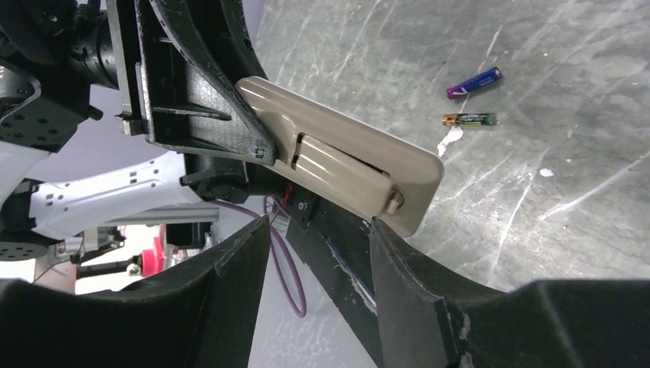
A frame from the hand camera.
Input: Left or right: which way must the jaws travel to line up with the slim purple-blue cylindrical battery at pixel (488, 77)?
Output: right
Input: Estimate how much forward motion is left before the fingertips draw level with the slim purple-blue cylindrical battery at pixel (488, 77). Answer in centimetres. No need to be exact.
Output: 14
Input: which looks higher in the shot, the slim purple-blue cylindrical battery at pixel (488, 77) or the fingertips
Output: the slim purple-blue cylindrical battery at pixel (488, 77)
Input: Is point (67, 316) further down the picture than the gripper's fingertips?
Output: yes
